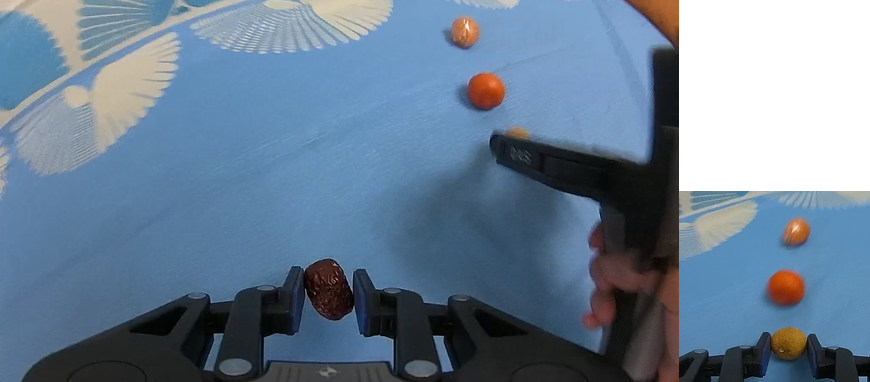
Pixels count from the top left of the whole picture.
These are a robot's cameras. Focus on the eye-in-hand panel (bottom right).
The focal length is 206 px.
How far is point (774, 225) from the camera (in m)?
0.35
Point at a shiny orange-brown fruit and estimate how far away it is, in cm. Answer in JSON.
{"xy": [796, 231], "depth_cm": 27.7}
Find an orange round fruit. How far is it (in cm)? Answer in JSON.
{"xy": [785, 287], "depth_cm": 20.9}
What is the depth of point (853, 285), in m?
0.23
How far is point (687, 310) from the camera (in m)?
0.23
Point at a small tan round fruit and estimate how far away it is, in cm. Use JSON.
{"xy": [788, 342], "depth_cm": 13.3}
